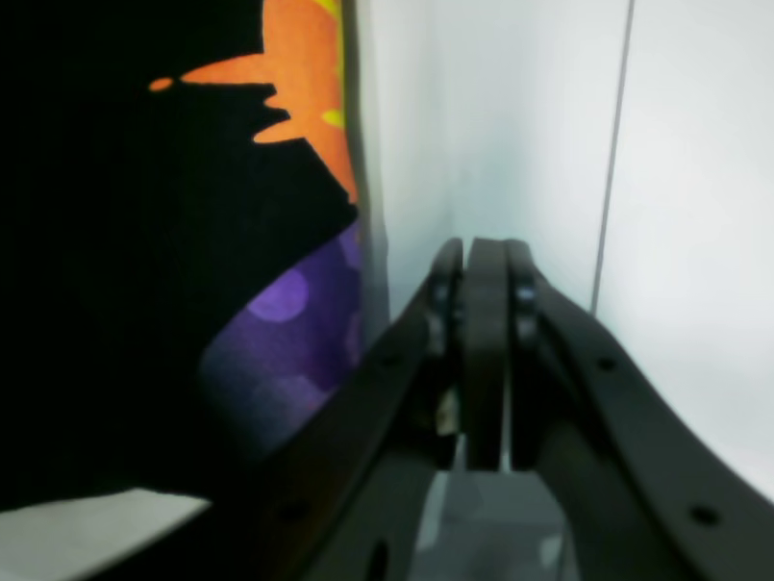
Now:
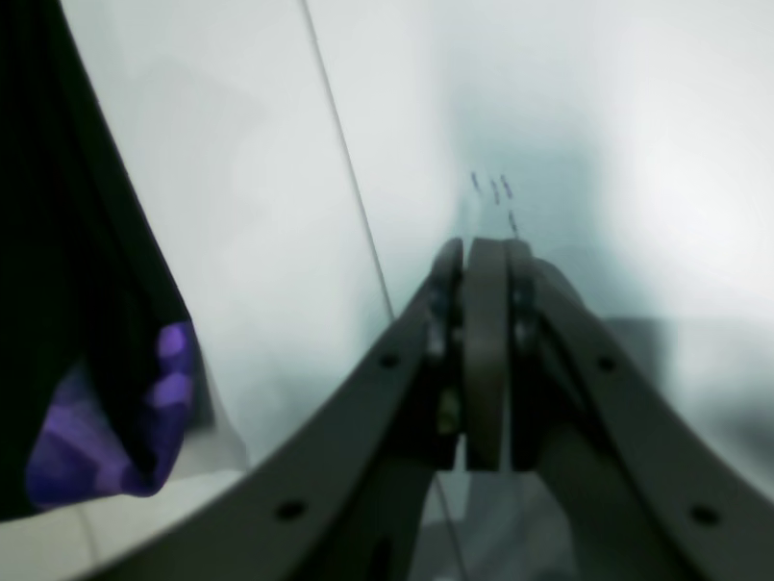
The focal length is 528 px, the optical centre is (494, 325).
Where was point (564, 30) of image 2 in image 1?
[756, 371]
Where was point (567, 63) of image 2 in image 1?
[749, 393]
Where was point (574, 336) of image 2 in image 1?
on the gripper
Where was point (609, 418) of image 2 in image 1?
on the gripper
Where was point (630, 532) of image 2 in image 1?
on the gripper
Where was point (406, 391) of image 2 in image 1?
on the gripper
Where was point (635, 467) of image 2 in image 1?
on the gripper
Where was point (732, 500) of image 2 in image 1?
on the gripper
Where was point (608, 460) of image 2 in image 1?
on the gripper
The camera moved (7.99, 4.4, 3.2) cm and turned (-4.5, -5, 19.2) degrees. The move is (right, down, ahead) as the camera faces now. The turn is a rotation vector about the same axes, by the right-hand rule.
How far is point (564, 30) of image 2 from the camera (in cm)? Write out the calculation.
Same point in image 1: (756, 371)
Lens distortion: small
Corrected for the turn = (756, 371) rotated by (4.5, 5, -19.2) degrees = (810, 230)
Shift in x = 810 - 564 = 246 px
Pixels from centre = 810 - 494 = 316 px
Depth = (focal length * move right - pixels from centre * move ahead) / shift = (528 * 7.99 - 316 * 3.2) / 246 = (4218.72 - 1011.2) / 246 = 3207.52 / 246 = 13.0 cm
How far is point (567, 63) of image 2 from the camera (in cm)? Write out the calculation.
Same point in image 1: (749, 393)
Lens distortion: small
Corrected for the turn = (749, 393) rotated by (4.5, 5, -19.2) degrees = (809, 255)
Shift in x = 809 - 567 = 242 px
Pixels from centre = 809 - 494 = 315 px
Depth = (focal length * move right - pixels from centre * move ahead) / shift = (528 * 7.99 - 315 * 3.2) / 242 = (4218.72 - 1008) / 242 = 3210.72 / 242 = 13.3 cm
